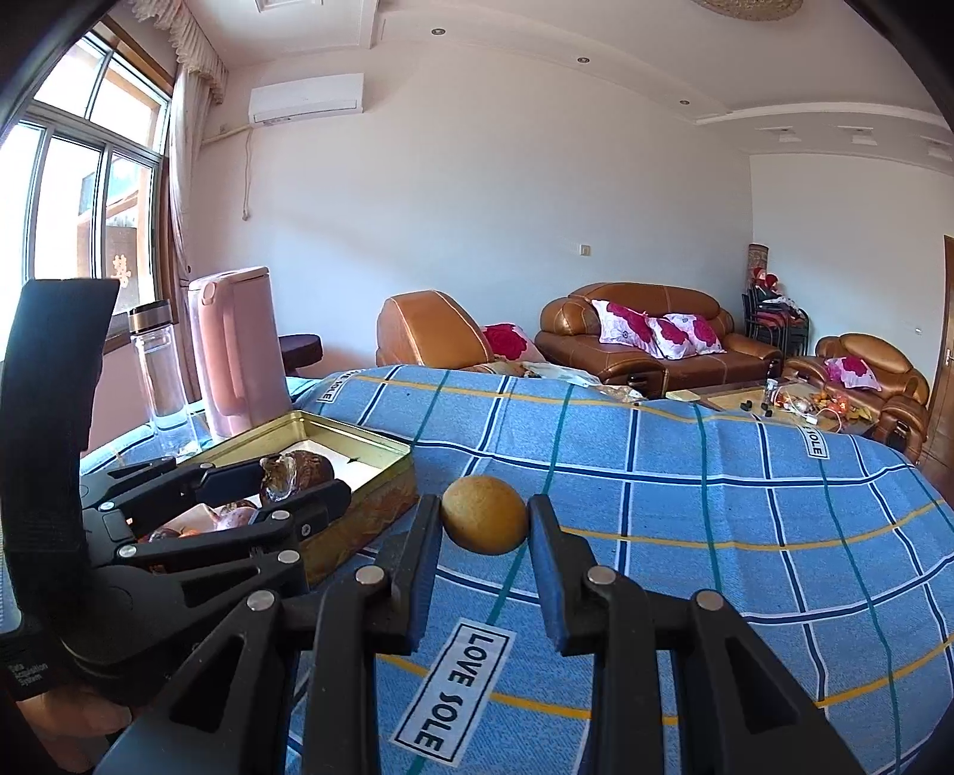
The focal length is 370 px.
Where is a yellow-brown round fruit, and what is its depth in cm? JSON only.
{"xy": [482, 512], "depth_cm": 10.7}
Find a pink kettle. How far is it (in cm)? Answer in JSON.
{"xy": [239, 367], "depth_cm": 38.3}
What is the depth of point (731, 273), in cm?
319.5
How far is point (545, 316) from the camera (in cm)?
265.7
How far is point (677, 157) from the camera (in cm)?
254.3
